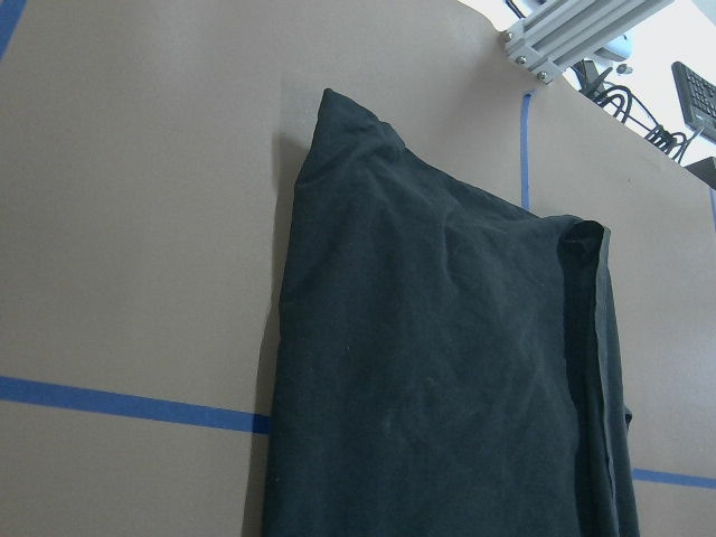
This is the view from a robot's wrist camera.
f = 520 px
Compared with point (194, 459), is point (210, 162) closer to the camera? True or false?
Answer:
false
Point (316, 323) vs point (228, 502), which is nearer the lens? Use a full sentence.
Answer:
Comparing point (316, 323) with point (228, 502), the nearer to the camera is point (228, 502).
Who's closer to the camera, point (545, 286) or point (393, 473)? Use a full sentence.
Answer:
In this photo, of point (545, 286) and point (393, 473), the one closer to the camera is point (393, 473).
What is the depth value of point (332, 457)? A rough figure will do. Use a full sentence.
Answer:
The scene depth at point (332, 457) is 12 inches.
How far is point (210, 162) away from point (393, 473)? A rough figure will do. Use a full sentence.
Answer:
Point (210, 162) and point (393, 473) are 9 inches apart.
